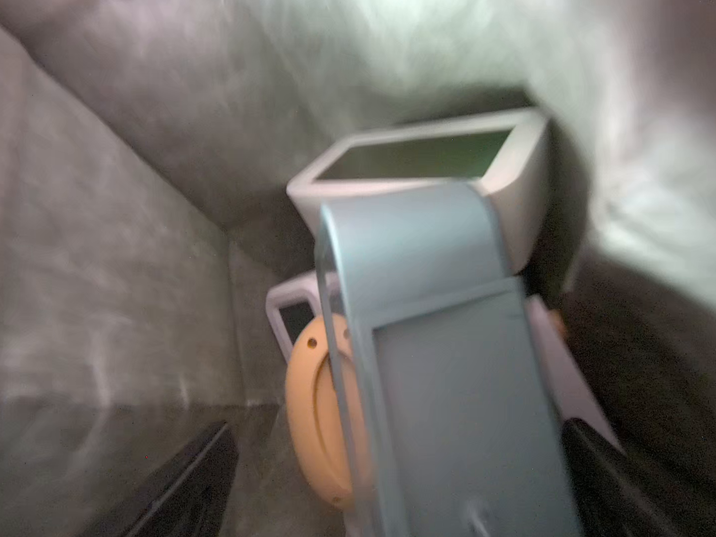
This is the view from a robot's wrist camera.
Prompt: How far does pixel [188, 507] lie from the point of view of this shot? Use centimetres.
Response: Close to 8.6 cm.

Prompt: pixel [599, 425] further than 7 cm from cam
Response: Yep.

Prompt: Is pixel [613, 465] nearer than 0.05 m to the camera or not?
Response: Nope.

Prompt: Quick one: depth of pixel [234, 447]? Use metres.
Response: 0.107 m or so.

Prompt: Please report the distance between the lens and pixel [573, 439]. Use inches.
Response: Pixel [573, 439] sits about 3.3 in away.

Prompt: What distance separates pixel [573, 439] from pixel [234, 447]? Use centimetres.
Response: Roughly 9.6 cm.

